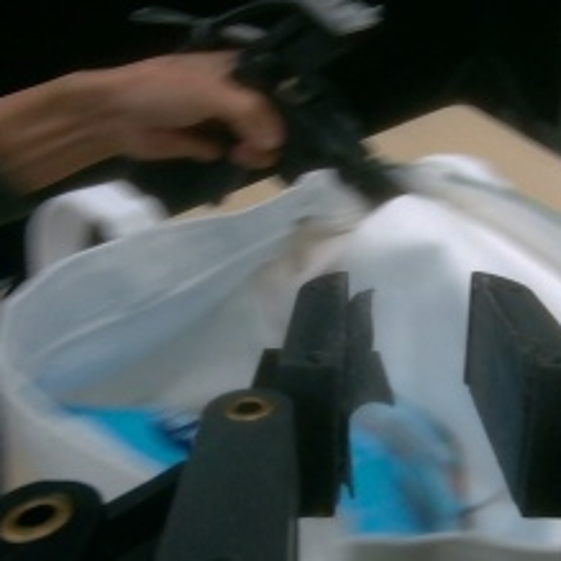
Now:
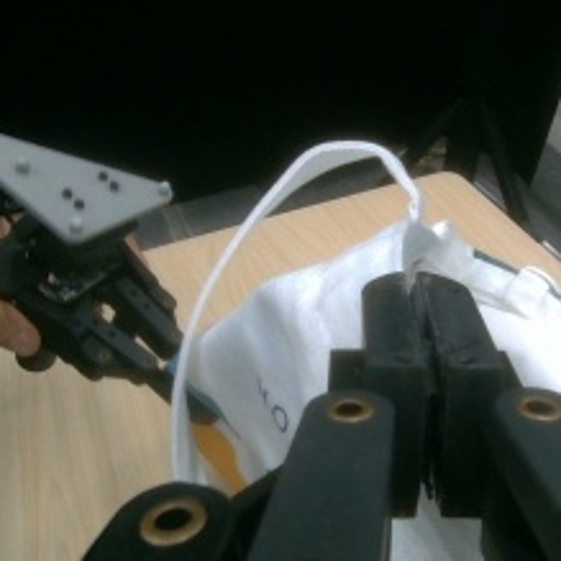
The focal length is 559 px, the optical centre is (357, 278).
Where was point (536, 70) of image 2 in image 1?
[545, 9]
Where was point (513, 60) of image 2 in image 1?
[519, 3]
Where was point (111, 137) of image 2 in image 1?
hidden
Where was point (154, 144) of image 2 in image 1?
hidden
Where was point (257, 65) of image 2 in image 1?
hidden
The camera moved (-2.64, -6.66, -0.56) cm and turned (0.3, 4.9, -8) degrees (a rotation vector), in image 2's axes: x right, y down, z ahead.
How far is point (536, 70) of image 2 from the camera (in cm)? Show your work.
In image 1: (545, 9)
Lens distortion: small
Without the rotation = (545, 9) rotated by (-0.3, -4.9, 8) degrees = (527, 44)
Shift in y = 44 − 70 = -26 px
Pixels from centre = 44 − 278 = -234 px
Depth = (focal length × move down − pixels from centre × move ahead) ÷ shift = (559 × (-6.66) − (-234) × (-0.56)) ÷ (-26) = (-3722.94 − 131.04) ÷ (-26) = -3853.98 ÷ (-26) = 148.2 cm
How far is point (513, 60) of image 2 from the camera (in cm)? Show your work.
In image 1: (519, 3)
Lens distortion: small
Without the rotation = (519, 3) rotated by (-0.3, -4.9, 8) degrees = (503, 34)
Shift in y = 34 − 60 = -26 px
Pixels from centre = 34 − 278 = -244 px
Depth = (focal length × move down − pixels from centre × move ahead) ÷ shift = (559 × (-6.66) − (-244) × (-0.56)) ÷ (-26) = (-3722.94 − 136.64) ÷ (-26) = -3859.58 ÷ (-26) = 148.4 cm
